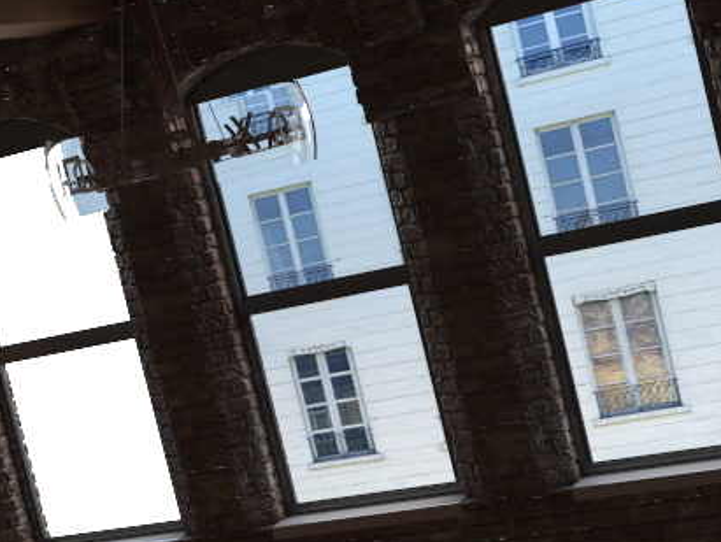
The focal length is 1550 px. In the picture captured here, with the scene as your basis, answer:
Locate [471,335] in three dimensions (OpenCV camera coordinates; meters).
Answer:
(0.47, 0.28, 6.67)

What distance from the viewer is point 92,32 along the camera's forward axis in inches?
271

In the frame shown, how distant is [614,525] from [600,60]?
1.95 m

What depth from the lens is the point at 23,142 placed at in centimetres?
758

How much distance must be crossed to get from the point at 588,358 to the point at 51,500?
2.94 metres

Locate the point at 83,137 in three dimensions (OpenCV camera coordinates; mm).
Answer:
(-772, -372, 4322)

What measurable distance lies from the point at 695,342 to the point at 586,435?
641 millimetres

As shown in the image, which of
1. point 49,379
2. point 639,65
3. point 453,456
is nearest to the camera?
point 639,65

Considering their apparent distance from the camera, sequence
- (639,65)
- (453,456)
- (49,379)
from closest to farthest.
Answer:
1. (639,65)
2. (453,456)
3. (49,379)

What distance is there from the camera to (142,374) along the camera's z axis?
756cm

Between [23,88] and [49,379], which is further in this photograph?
[49,379]

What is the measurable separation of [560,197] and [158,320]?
1986 millimetres

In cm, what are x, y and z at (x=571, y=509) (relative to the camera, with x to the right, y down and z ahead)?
(90, 101, 664)

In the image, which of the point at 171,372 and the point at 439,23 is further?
the point at 171,372

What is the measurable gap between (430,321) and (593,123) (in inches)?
43.9

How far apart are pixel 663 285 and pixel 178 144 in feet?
9.43

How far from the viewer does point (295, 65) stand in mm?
6945

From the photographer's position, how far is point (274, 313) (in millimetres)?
7220

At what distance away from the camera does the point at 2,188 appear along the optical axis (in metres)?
7.72

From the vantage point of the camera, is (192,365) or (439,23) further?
(192,365)

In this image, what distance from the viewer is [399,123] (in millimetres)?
6628

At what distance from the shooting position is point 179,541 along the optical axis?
24.4ft

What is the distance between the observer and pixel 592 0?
6415 mm
